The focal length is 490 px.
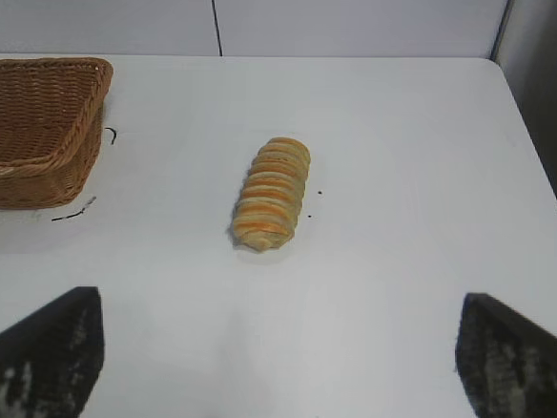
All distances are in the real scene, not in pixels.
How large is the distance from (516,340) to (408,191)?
41.7 cm

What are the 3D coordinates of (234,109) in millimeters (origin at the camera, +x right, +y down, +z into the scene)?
(-56, -126, 617)

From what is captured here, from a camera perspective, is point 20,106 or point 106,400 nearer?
point 106,400

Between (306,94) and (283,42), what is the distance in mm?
104

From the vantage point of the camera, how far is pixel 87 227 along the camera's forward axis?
474 mm

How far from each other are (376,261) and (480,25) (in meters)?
0.406

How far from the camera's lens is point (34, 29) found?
2.331 ft

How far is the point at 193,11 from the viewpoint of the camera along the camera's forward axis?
0.671 m

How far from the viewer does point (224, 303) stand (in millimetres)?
410

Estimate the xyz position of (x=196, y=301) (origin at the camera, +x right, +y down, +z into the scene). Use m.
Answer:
(-0.068, 0.077, 0.412)

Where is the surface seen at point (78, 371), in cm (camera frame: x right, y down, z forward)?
(-4.3, 3.5, 10.9)

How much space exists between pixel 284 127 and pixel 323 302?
0.826 ft

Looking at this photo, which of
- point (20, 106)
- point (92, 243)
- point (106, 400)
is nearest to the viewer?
point (106, 400)

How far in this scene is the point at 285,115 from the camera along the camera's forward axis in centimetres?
60.4

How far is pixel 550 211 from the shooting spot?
0.478 meters

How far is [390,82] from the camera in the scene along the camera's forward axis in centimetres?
65.5

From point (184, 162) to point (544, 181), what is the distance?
381mm

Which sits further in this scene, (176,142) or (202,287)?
(176,142)

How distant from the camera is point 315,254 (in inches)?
17.56

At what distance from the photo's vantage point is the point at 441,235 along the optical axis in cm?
46.0

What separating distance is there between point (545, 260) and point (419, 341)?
0.149m

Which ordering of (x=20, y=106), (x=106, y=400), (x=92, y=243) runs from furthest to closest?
(x=20, y=106) > (x=92, y=243) > (x=106, y=400)

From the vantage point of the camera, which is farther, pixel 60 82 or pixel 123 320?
pixel 60 82
